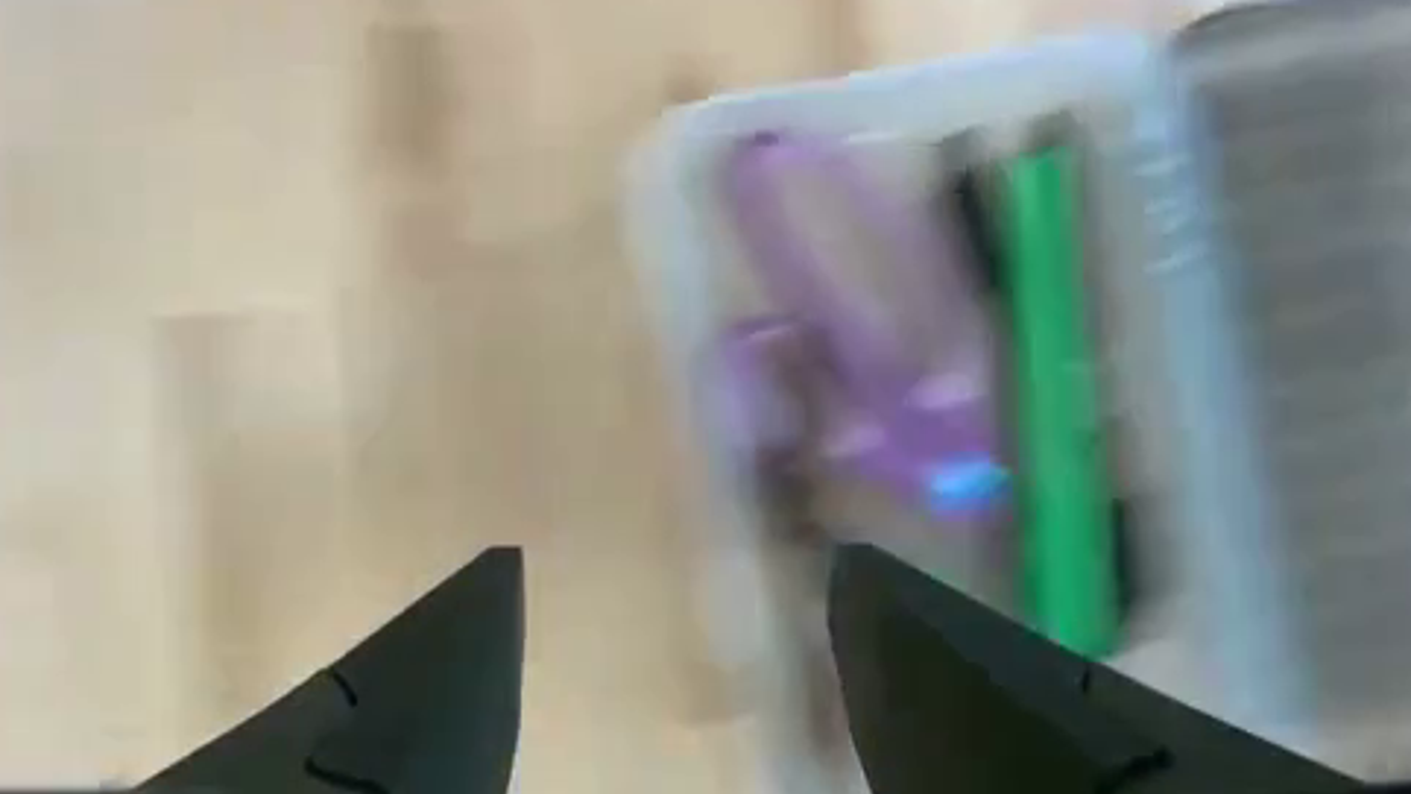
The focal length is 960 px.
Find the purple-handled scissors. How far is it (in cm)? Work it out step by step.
Position in the image: (897, 426)
Endpoints: (827, 141), (873, 481)
Span in pixels = sqrt((873 - 827)^2 + (481 - 141)^2) = 343 px
Physical span: about 8.7 cm
Distance = focal length * physical span / span in pixels = 960 * 8.7 / 343 = 24.3 cm
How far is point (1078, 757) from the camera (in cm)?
6.3
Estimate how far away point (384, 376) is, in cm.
22.4
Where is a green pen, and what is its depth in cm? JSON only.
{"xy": [1061, 426], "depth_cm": 24.3}
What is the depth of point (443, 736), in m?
0.066
